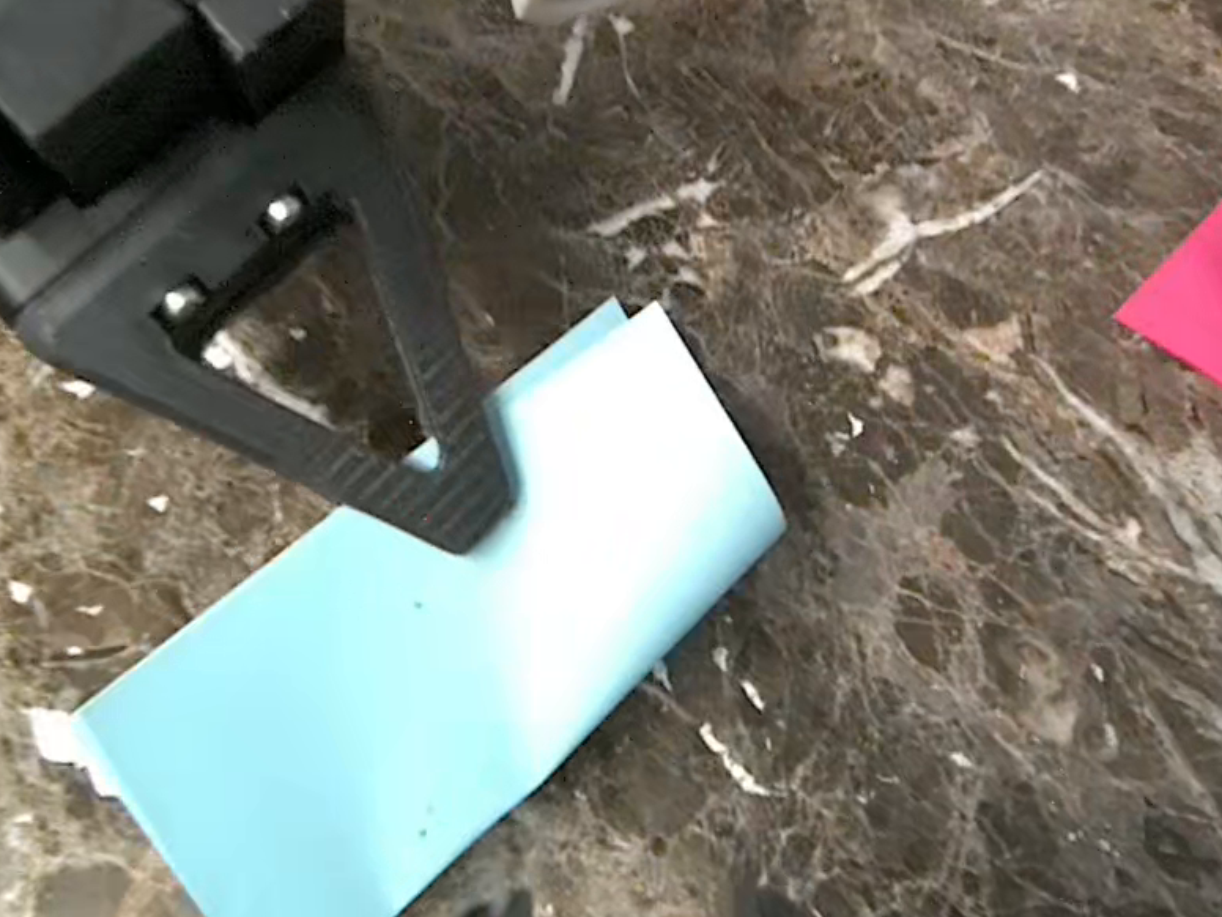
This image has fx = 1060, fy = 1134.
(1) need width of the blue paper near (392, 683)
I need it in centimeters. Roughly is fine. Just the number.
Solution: 6
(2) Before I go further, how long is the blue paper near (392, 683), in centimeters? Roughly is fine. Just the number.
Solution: 12
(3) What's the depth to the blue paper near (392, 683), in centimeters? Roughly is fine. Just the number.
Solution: 18
